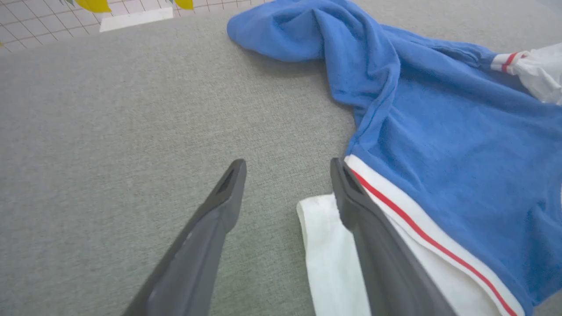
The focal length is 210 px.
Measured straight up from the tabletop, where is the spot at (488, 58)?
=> It's 0.016 m up.
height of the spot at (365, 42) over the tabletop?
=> Its height is 0.033 m.
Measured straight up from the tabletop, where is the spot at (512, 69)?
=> Its height is 0.019 m.
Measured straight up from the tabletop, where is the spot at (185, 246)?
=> It's 0.084 m up.
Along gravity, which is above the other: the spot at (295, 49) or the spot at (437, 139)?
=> The spot at (295, 49) is higher.
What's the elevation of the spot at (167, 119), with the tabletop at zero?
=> It's 0.000 m up.
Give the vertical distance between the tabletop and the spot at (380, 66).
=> It's 0.027 m up.
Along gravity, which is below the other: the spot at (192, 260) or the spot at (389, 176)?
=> It's the spot at (389, 176).
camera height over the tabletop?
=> It's 0.153 m up.
